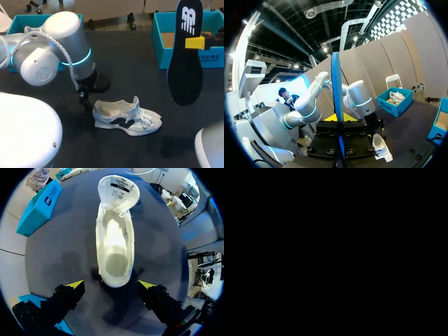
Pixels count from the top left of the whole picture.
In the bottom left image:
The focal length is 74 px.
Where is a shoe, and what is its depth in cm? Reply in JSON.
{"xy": [115, 238], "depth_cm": 21.4}
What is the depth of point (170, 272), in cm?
20.9
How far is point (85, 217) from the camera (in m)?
0.252
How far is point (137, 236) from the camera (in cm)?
23.2
